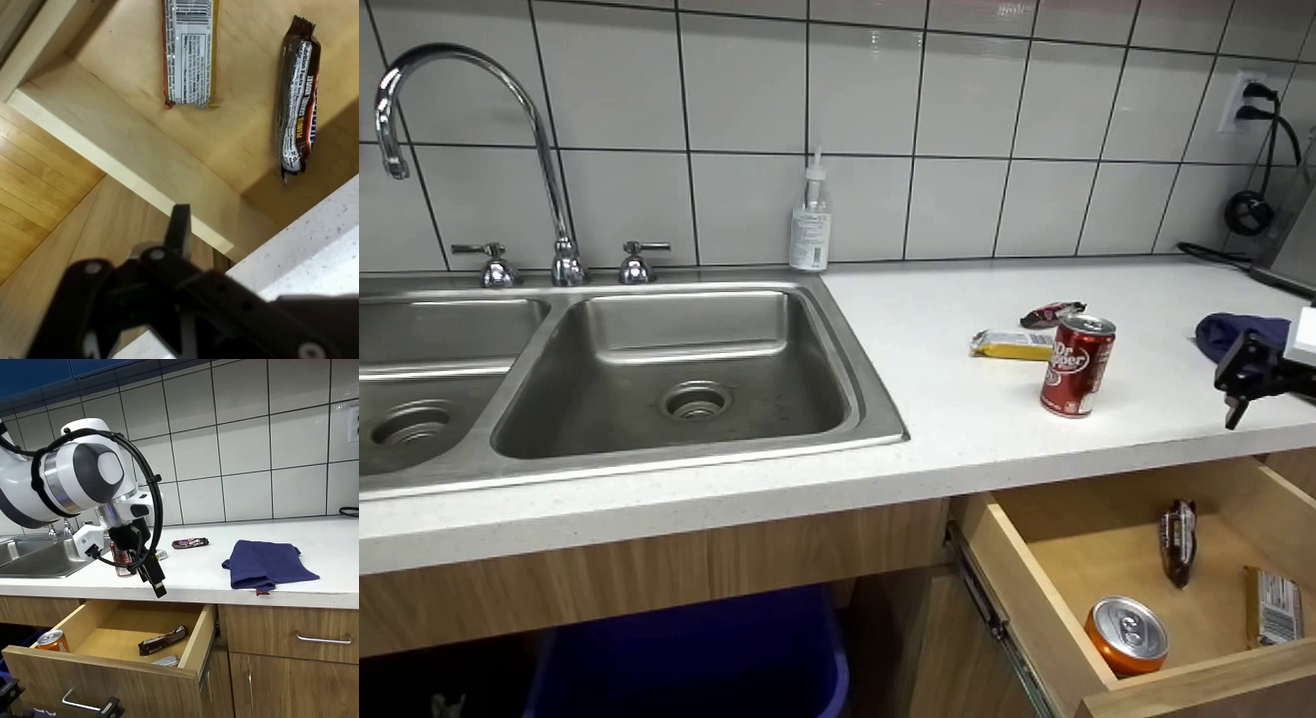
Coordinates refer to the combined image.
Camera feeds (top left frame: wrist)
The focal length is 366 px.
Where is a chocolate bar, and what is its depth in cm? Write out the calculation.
Location: (299, 99)
Edges: (277, 98), (316, 101)
Span in pixels = √((316 - 277)² + (101 - 98)²) = 39 px
Physical span ≈ 3.2 cm
Distance = focal length · physical span / span in pixels = 366 · 3.2 / 39 = 30.0 cm
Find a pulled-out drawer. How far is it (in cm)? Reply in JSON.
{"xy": [123, 154], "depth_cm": 26.3}
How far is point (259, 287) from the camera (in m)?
0.231
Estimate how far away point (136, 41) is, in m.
0.294
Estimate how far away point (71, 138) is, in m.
0.236
